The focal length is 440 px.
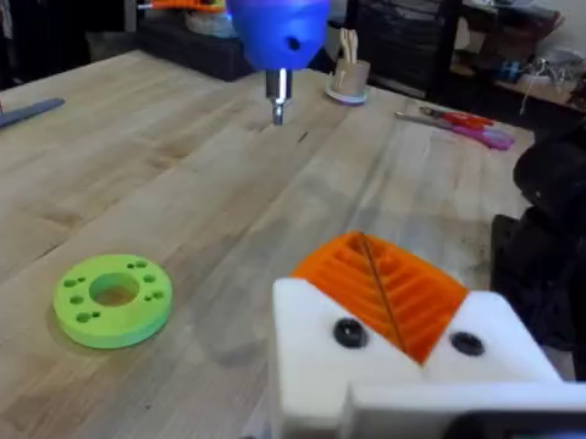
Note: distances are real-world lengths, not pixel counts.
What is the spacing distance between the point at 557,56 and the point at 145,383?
2.450 meters

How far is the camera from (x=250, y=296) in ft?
1.285

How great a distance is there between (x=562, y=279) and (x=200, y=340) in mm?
336

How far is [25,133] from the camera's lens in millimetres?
544

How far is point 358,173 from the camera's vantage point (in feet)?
2.043

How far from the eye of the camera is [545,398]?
0.286 ft

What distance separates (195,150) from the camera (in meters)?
0.591

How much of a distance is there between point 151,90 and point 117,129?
15.9cm

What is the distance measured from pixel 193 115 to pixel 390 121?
0.352 m

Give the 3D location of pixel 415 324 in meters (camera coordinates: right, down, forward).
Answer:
(0.033, 0.028, 0.123)

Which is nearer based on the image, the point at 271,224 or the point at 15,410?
the point at 15,410

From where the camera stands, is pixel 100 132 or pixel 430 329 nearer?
pixel 430 329

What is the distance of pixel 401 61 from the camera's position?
5.550 feet

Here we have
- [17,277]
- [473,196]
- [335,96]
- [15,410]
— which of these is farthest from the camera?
[335,96]

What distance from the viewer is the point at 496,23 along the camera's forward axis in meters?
2.018

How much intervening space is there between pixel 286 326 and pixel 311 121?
0.664m

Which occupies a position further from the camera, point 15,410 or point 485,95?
point 485,95

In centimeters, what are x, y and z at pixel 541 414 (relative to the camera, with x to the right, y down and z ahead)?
(4.5, 3.6, 8.6)

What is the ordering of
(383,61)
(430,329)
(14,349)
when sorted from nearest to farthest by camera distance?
(430,329) < (14,349) < (383,61)

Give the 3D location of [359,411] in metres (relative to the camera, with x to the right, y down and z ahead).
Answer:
(0.012, 0.035, 0.083)

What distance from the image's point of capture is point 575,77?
6.878 feet

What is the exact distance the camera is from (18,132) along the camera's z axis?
21.43 inches

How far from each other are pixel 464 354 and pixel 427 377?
0.013 meters
